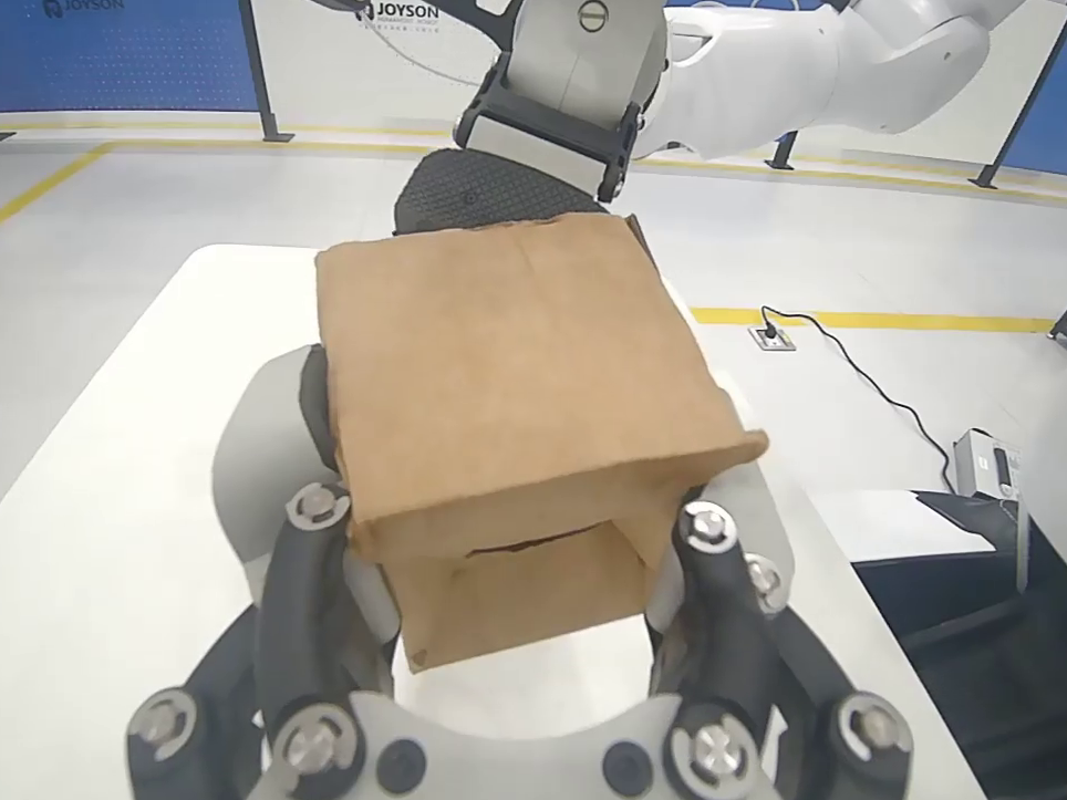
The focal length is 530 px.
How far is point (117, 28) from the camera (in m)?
2.42
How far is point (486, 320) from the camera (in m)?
0.10
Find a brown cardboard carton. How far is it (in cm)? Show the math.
Location: (529, 411)
Edge pixels: (340, 463), (727, 399)
Size in the image = sqrt((727 - 340)^2 + (463 - 399)^2) = 392 px
Real size ≈ 6.9 cm
Depth = focal length * real size / size in the image = 530 * 6.9 / 392 = 9.3 cm
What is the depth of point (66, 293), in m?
1.58
